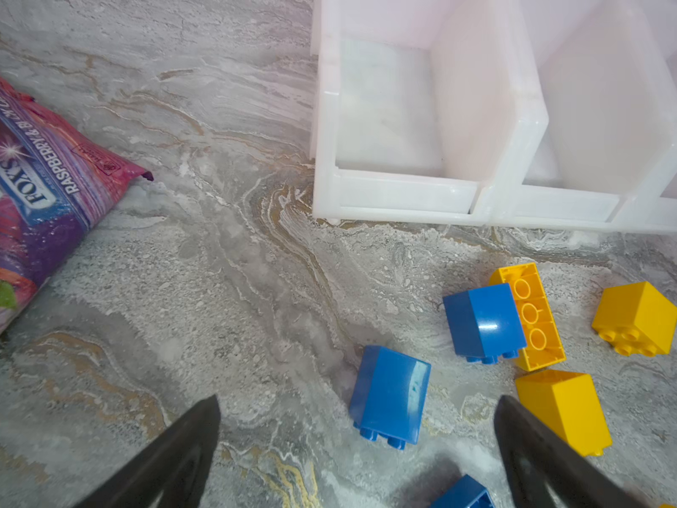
How far is pixel (417, 186) away from pixel (369, 159)? Measure in cm.
=> around 6.1 cm
i need the depth for pixel (144, 67)
Measure in cm.
=> around 20.9 cm
From where this photo was taken, how far away is pixel (369, 159)? Measure in cm.
=> around 21.8 cm
So how far away from us is pixel (417, 186) in this picture? Measure in cm.
=> around 17.2 cm
Work out how far pixel (670, 442) is from the camera's viewpoint. Measure in cm.
=> around 20.5 cm
For this image, determine the depth of pixel (537, 355). Measure in cm.
=> around 18.4 cm
Pixel (601, 396) is how far from the camera? Measure in cm.
=> around 20.5 cm
Distance of pixel (608, 81) from camera < 40 cm? Reply YES or NO.
=> YES
